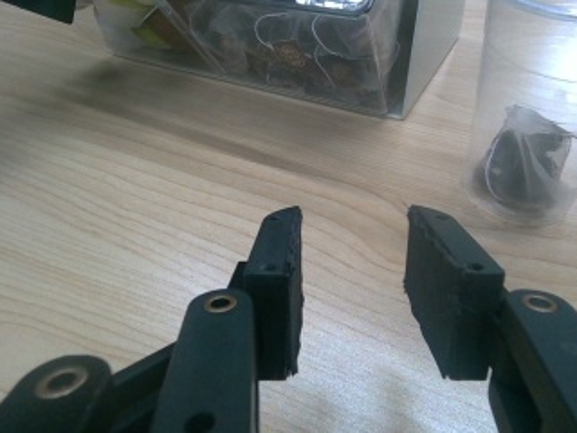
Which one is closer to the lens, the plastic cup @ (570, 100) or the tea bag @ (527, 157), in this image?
It looks like the plastic cup is nearer.
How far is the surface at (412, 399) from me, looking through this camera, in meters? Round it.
Roughly 0.13 meters.
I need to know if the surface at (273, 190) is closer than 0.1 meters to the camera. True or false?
False.
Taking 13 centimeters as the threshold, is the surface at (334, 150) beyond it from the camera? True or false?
True.
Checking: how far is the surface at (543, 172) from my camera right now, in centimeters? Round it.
The surface at (543, 172) sits about 15 centimeters away.
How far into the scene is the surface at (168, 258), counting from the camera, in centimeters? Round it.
It's roughly 18 centimeters from the lens.
